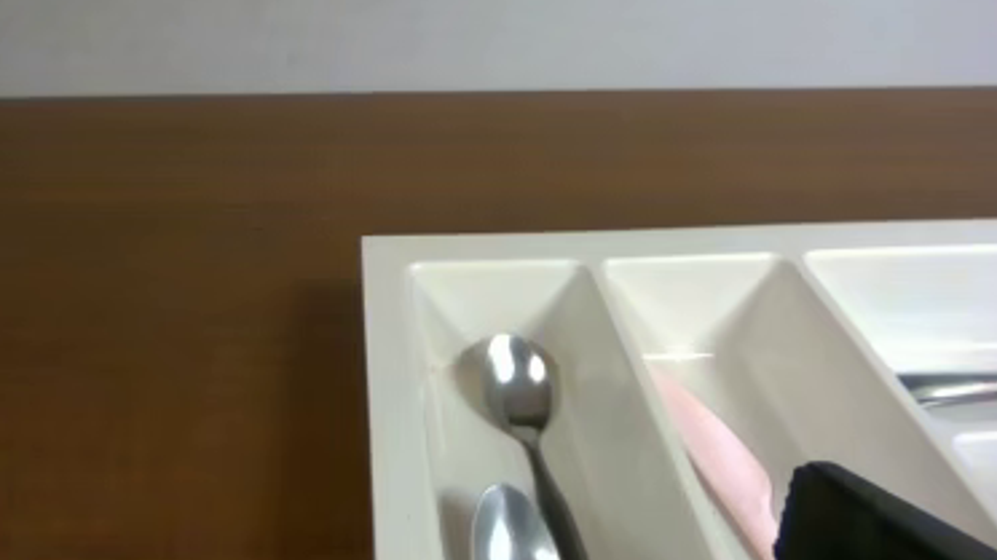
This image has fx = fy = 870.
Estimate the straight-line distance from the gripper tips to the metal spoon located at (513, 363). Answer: 253mm
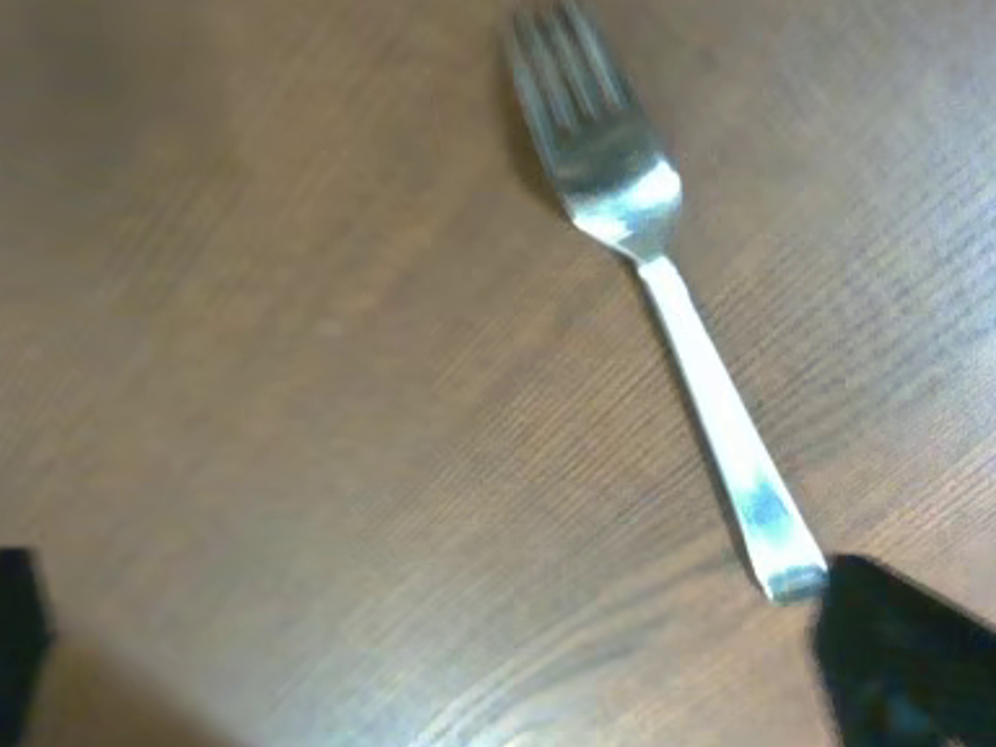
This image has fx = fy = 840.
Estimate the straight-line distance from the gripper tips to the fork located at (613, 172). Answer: 147mm
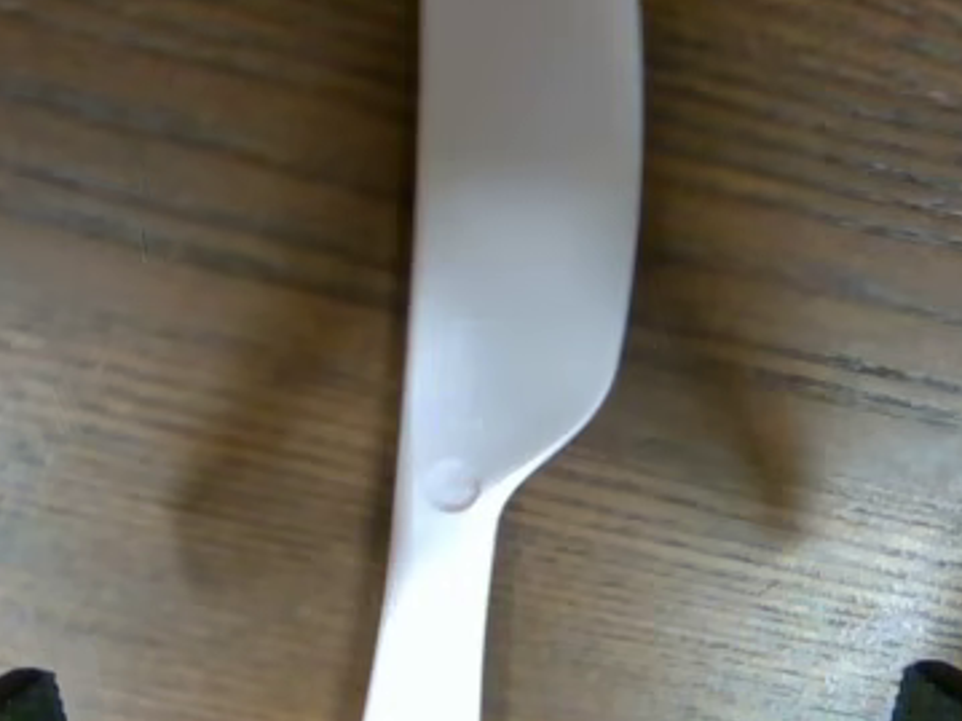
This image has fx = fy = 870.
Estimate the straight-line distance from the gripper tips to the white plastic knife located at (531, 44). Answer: 69mm
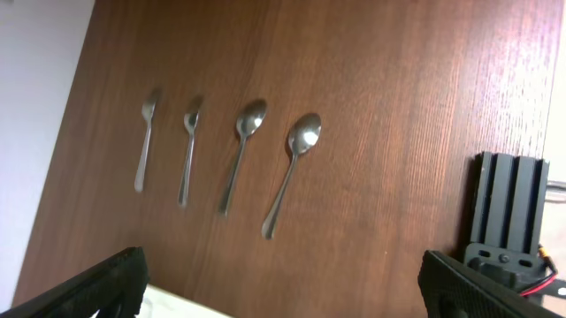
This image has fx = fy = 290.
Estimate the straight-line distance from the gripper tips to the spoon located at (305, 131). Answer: 327mm
